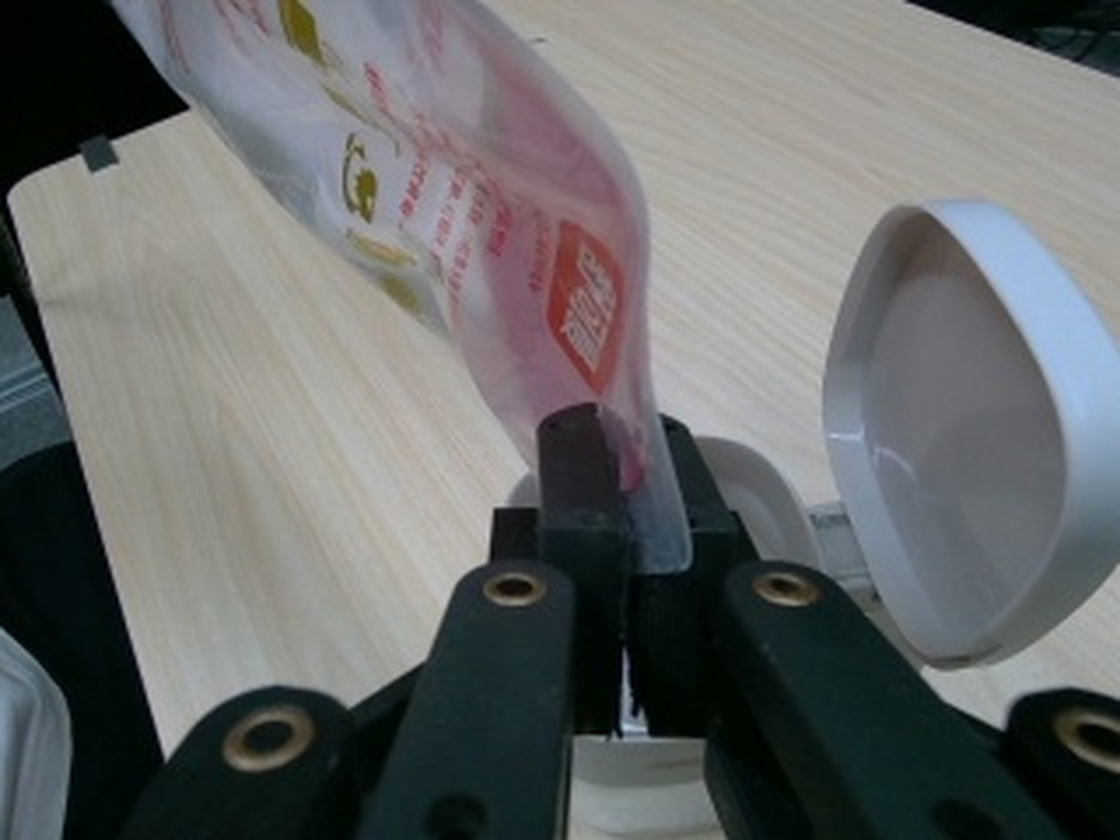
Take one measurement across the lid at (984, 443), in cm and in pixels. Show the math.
Physical span ≈ 7.4 cm
Endpoints: (877, 229), (1068, 611)
Apparent span = √((1068 - 877)² + (611 - 229)²) = 427 px
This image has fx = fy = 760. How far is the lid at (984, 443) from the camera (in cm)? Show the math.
Distance = focal length · physical span / apparent span = 760 · 7.4 / 427 = 13.2 cm
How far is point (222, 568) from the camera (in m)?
0.312
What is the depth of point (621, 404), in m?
0.098
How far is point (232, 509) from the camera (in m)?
0.330
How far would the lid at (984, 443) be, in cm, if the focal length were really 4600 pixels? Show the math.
Distance = focal length · physical span / apparent span = 4600 · 7.4 / 427 = 79.7 cm
